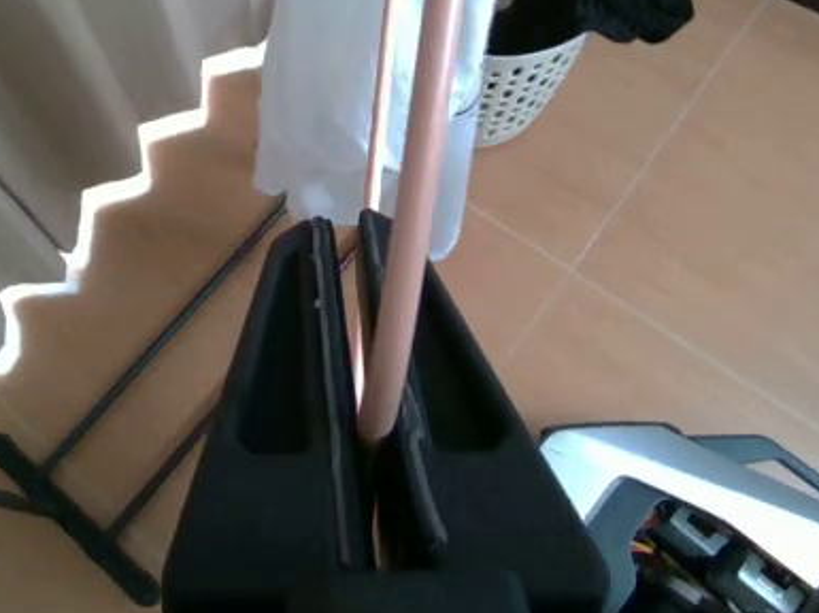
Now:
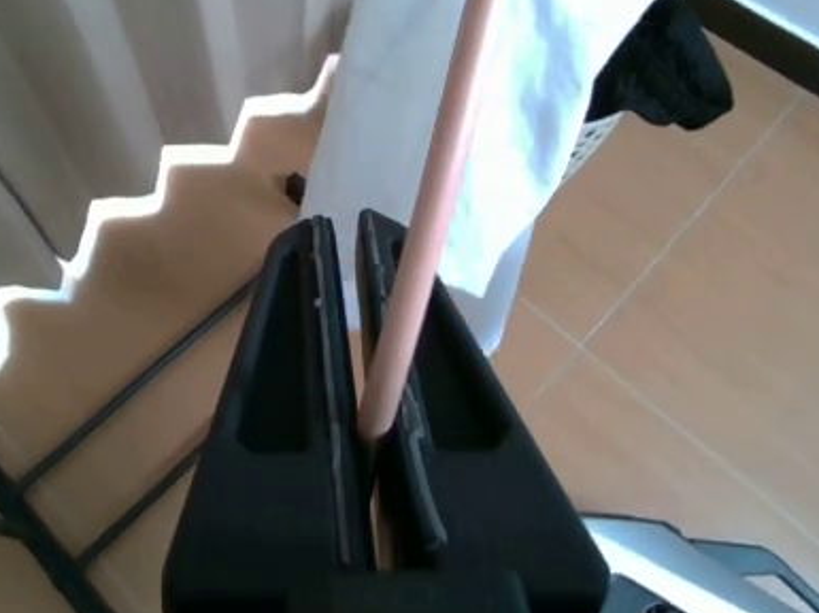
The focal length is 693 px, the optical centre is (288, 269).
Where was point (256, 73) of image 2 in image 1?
[212, 42]
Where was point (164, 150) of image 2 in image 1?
[141, 128]
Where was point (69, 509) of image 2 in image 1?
[93, 485]
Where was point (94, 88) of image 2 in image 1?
[65, 73]
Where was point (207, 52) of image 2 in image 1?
[171, 24]
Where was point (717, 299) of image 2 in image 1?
[700, 208]
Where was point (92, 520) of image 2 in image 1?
[118, 493]
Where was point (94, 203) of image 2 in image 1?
[86, 192]
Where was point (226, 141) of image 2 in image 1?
[196, 105]
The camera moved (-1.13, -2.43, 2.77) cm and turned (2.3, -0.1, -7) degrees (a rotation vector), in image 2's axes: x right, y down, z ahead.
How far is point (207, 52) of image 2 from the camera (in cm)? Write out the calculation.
In image 1: (171, 24)
Lens distortion: small
Without the rotation = (171, 24) rotated by (-2.3, 0.1, 7) degrees = (202, 43)
Disparity in y = 43 - 52 = -9 px, too small to triangulate
Depth by eye ≈ 112.2 cm
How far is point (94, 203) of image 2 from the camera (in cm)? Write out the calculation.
In image 1: (86, 192)
Lens distortion: small
Without the rotation = (86, 192) rotated by (-2.3, 0.1, 7) degrees = (97, 196)
Disparity in y = 196 - 203 = -7 px, too small to triangulate
Depth by eye ≈ 125.8 cm
